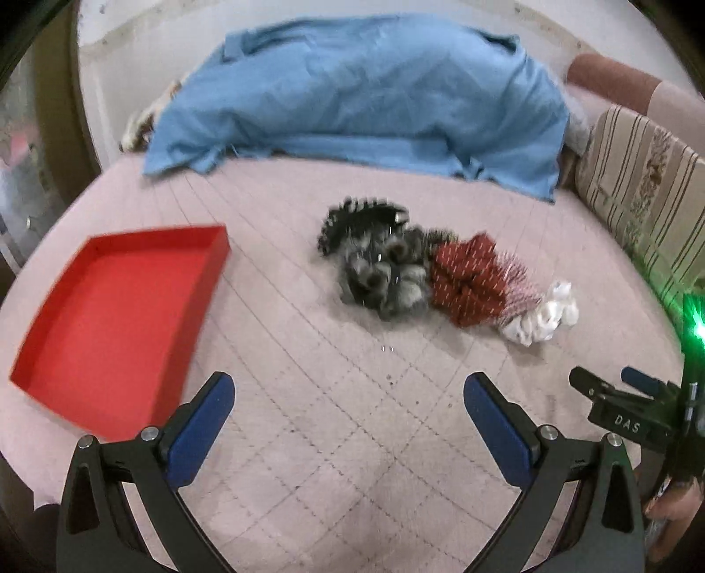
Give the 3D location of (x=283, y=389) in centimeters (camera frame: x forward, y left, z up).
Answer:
(18.9, 5.0, -7.0)

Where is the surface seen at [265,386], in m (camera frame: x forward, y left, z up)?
(0.189, 0.064, -0.068)

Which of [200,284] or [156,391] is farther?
[200,284]

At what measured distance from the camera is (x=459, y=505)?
13.3cm

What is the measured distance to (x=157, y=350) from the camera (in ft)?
0.630

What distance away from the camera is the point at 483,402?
3.43 inches

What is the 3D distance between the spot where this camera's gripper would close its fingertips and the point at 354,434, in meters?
0.073

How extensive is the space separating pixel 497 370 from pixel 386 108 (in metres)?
0.486

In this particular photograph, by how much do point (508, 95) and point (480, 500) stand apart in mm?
672

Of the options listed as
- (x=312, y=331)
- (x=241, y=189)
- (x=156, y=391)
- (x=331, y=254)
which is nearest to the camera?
(x=156, y=391)

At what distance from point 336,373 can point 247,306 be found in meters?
0.105

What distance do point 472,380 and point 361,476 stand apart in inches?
4.23

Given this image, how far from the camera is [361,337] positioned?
22.6 cm

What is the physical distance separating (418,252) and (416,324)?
0.065 metres

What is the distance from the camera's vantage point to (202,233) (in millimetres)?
260

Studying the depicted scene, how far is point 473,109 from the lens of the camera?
41.5 cm

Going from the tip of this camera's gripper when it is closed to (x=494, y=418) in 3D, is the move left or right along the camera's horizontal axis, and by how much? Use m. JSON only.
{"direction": "right", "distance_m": 0.050}

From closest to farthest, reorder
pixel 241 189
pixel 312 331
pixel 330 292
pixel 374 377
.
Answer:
pixel 374 377
pixel 312 331
pixel 330 292
pixel 241 189

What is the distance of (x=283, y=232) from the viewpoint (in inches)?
12.37

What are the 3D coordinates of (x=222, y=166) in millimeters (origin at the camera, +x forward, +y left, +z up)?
(444, 250, 251)

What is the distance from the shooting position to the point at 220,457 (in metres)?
0.147

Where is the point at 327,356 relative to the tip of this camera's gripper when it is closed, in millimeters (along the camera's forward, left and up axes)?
(82, 18, -14)

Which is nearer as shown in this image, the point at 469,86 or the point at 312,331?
the point at 312,331

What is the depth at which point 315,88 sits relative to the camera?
0.406 meters

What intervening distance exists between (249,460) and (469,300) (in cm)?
21.0

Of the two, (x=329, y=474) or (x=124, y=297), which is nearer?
(x=329, y=474)

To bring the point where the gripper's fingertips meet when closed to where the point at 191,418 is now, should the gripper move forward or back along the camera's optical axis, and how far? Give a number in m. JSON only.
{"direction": "back", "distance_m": 0.060}
